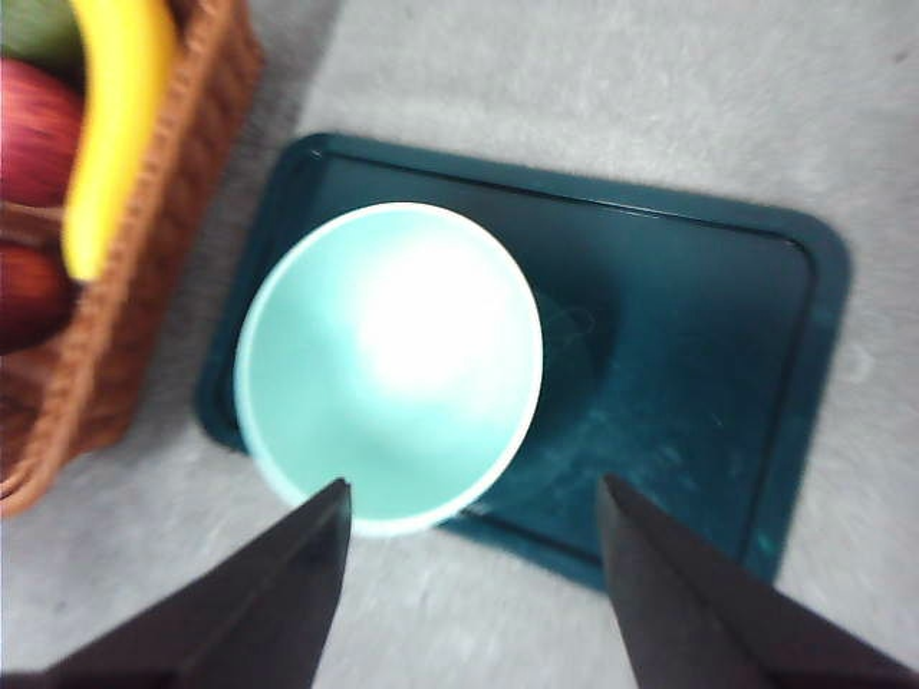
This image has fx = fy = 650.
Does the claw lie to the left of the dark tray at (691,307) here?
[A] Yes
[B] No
A

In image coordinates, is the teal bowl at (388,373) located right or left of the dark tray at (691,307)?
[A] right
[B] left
B

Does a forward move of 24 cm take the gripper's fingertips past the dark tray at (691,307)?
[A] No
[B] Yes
B

